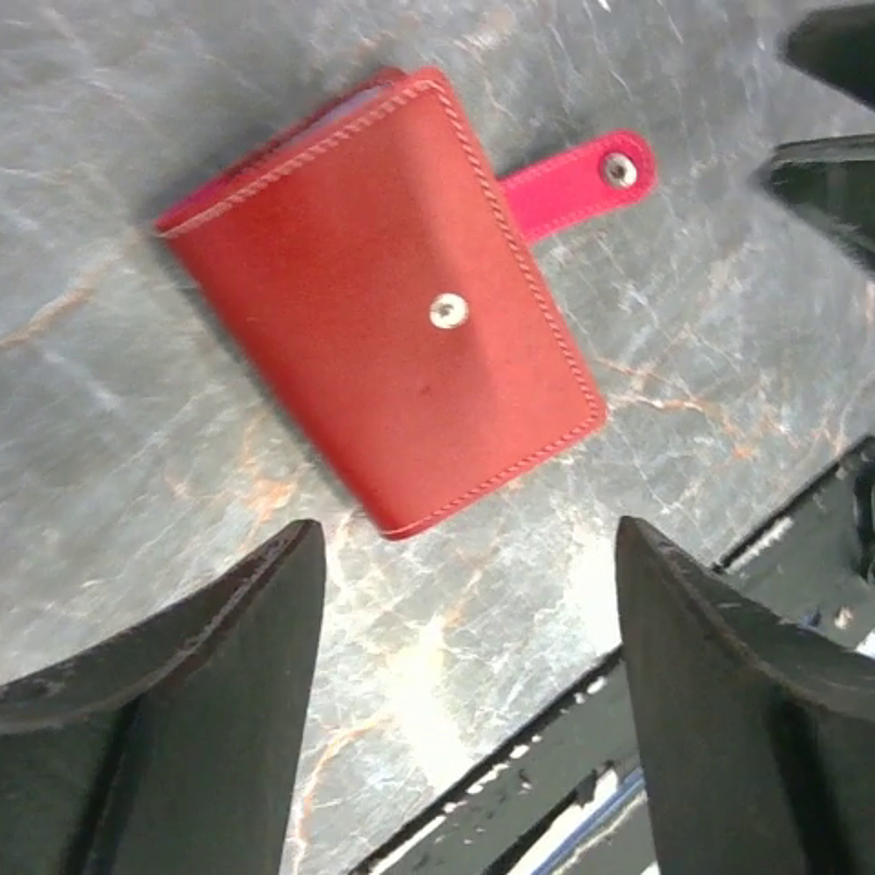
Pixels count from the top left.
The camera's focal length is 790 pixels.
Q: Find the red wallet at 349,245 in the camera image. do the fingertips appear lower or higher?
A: lower
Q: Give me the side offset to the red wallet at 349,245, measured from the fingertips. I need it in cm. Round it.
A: left: 3 centimetres
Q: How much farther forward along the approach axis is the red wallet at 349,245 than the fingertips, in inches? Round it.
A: around 3 inches
